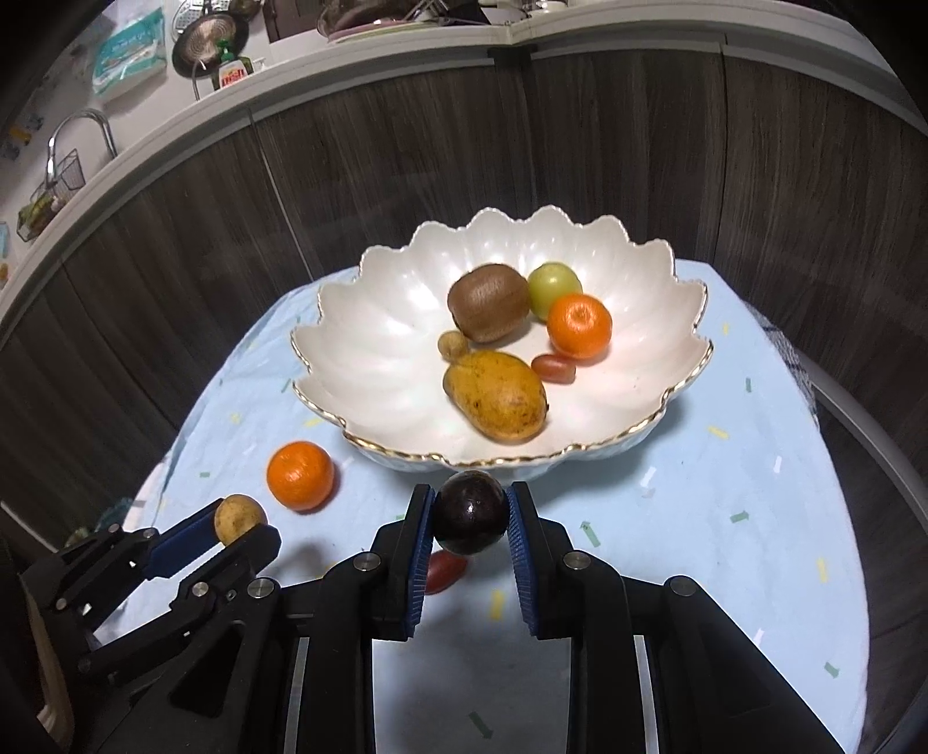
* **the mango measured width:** 1.8 in
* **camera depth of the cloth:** 6.5 in
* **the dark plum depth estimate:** 4.2 in
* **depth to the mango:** 7.8 in
